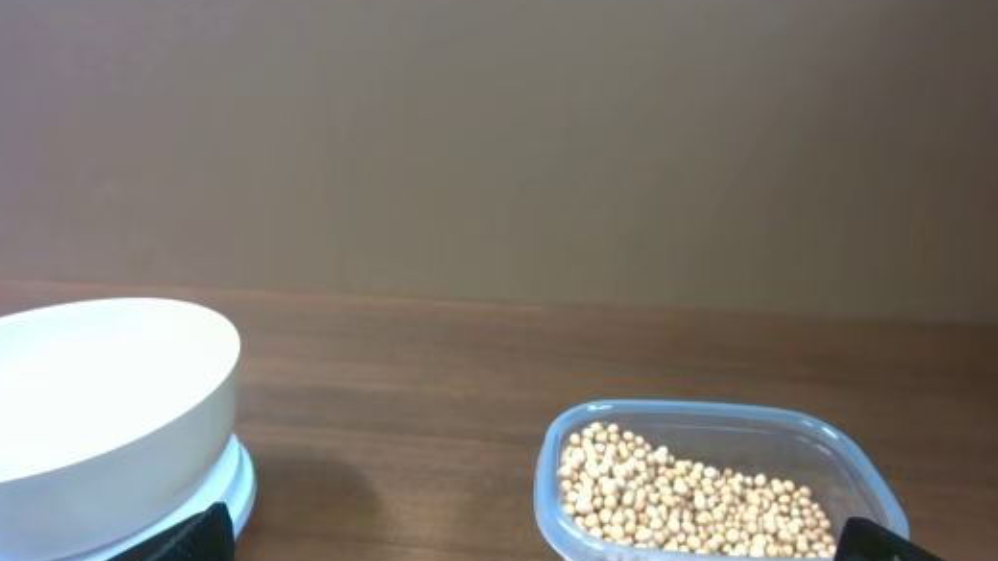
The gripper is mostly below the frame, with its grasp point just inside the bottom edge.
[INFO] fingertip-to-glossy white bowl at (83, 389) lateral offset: 10.4 inches to the left
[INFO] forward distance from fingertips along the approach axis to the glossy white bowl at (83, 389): 9.3 inches
